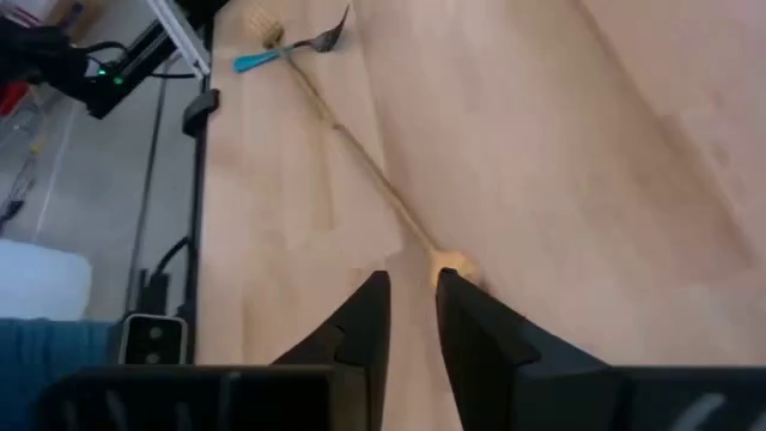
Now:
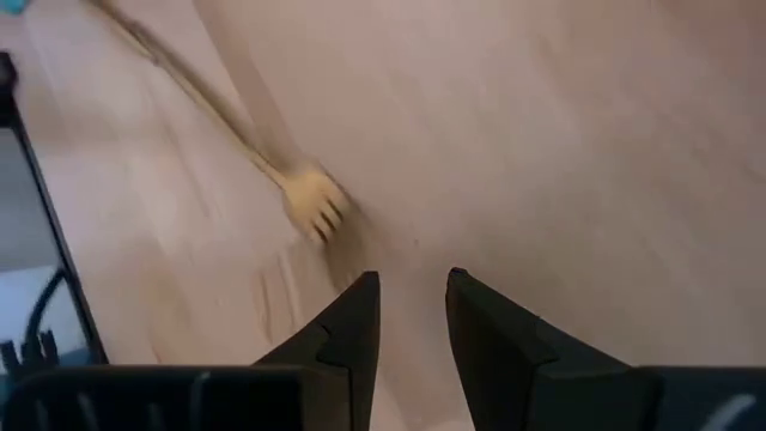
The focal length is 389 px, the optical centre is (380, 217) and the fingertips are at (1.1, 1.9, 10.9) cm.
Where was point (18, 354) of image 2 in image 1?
[146, 281]
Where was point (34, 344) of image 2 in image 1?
[158, 278]
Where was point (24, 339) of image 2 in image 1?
[153, 273]
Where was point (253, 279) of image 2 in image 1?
[351, 274]
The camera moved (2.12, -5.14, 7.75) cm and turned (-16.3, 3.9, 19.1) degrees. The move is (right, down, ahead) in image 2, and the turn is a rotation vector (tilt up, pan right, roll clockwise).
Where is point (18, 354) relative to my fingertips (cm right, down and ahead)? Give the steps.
Same point in image 1: (146, 281)
Lens distortion: small
Without the rotation = (146, 281) rotated by (16.3, -3.9, -19.1) degrees = (134, 250)
Disparity in x = 134 - 18 = 116 px
Pixels from centre = 134 - 380 = -246 px
Depth = (focal length * move right - pixels from centre * move ahead) / disparity = (389 * 2.12 - (-246) * 7.75) / 116 = (824.68 - (-1906.5)) / 116 = 2731.18 / 116 = 23.5 cm
Right of the camera ~ -22.1 cm
Down from the camera ~ 8.4 cm
From the fingertips = (right, down, depth) - fingertips = (-22.1, 8.4, 23.5) - (1.1, 1.9, 10.9) = (-23.2, 6.5, 12.6) cm
Between the fingers? no
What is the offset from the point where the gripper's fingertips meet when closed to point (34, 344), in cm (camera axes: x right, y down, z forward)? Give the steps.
Same point in image 1: (158, 278)
Lens distortion: small
Without the rotation = (158, 278) rotated by (16.3, -3.9, -19.1) degrees = (144, 243)
Disparity in x = 144 - 34 = 110 px
Pixels from centre = 144 - 380 = -236 px
Depth = (focal length * move right - pixels from centre * move ahead) / disparity = (389 * 2.12 - (-236) * 7.75) / 110 = (824.68 - (-1829)) / 110 = 2653.68 / 110 = 24.1 cm
Right of the camera ~ -21.7 cm
Down from the camera ~ 8.0 cm
From the fingertips = (right, down, depth) - fingertips = (-21.7, 8.0, 24.1) - (1.1, 1.9, 10.9) = (-22.8, 6.1, 13.2) cm
Between the fingers? no
